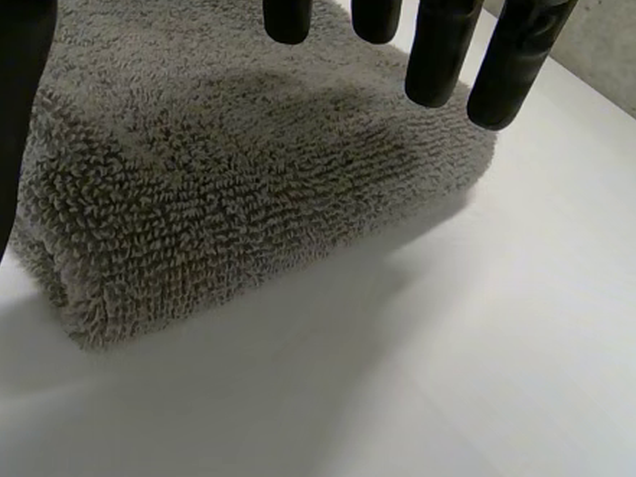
Kindly provide the distance between the surface at (535, 281) and the surface at (117, 460).
[A] 191 mm [B] 107 mm [C] 34 mm [D] 60 mm
A
Give the depth of the surface at (195, 319) relative to the camera.
[A] 150 mm [B] 224 mm
A
Let me know whether the surface at (439, 375) is farther from the camera than 100 mm.
[A] No [B] Yes
B
Tell which is farther away: the surface at (117, 460) or the surface at (607, 149).
[A] the surface at (117, 460) [B] the surface at (607, 149)
B
